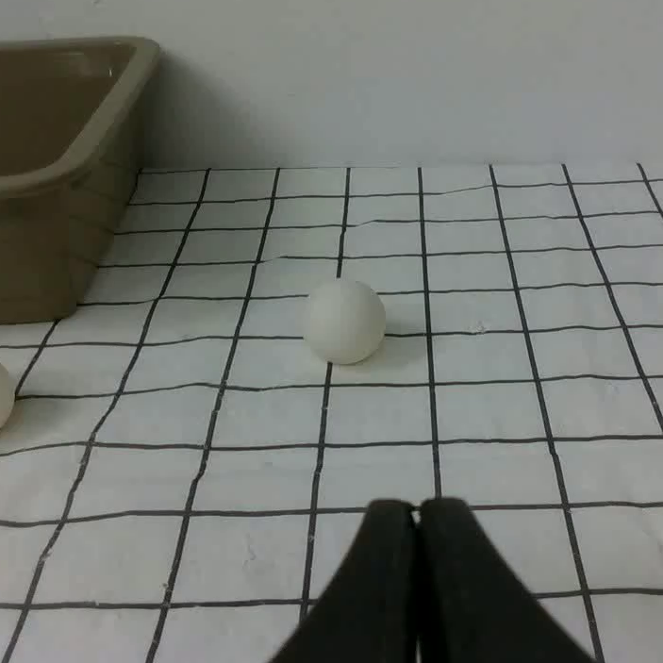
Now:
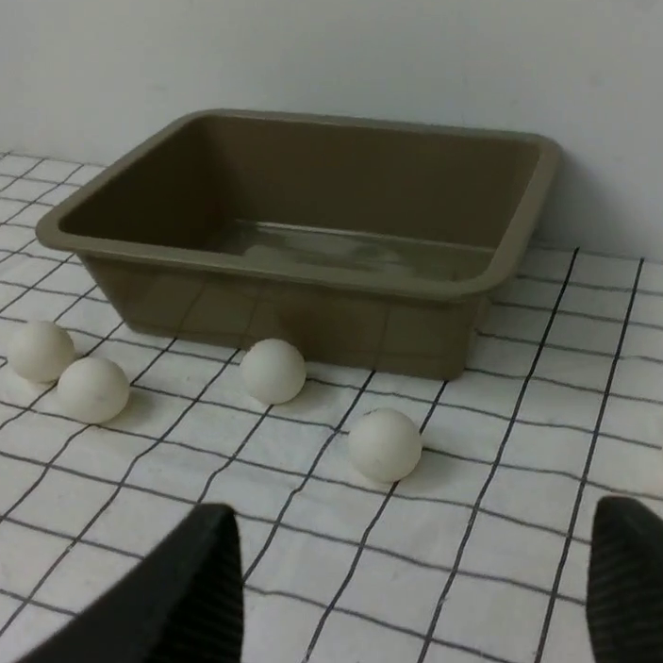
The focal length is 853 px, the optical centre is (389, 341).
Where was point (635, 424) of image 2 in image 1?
[279, 321]
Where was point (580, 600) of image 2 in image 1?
[219, 513]
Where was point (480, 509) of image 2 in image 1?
[96, 444]
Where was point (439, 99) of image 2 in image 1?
[8, 13]
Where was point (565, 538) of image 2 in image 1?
[202, 450]
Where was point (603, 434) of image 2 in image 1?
[243, 337]
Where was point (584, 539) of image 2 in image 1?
[225, 447]
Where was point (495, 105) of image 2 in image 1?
[76, 11]
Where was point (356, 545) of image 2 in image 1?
out of view
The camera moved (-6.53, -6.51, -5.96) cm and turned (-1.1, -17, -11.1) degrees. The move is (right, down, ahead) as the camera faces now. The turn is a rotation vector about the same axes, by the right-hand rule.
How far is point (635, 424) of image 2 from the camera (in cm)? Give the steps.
Match in image 1: (279, 321)
Lens distortion: small
Without the rotation = (279, 321) rotated by (1.1, 17, 11.1) degrees = (540, 308)
Parallax in y = 308 - 424 = -116 px
Pixels from centre = 308 - 341 = -33 px
Depth = (focal length * move down - pixels from centre * move ahead) / parallax = (853 * (-6.51) - (-33) * (-5.96)) / (-116) = (-5553.03 - 196.68) / (-116) = -5749.71 / (-116) = 49.6 cm
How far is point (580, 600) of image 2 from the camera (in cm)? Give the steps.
Match in image 1: (219, 513)
Lens distortion: small
Without the rotation = (219, 513) rotated by (1.1, 17, 11.1) degrees = (445, 482)
Parallax in x = 445 - 580 = -135 px
Pixels from centre = 445 - 389 = 56 px
Depth = (focal length * move right - pixels from centre * move ahead) / parallax = (853 * (-6.53) - 56 * (-5.96)) / (-135) = (-5570.09 - (-333.76)) / (-135) = -5236.33 / (-135) = 38.8 cm
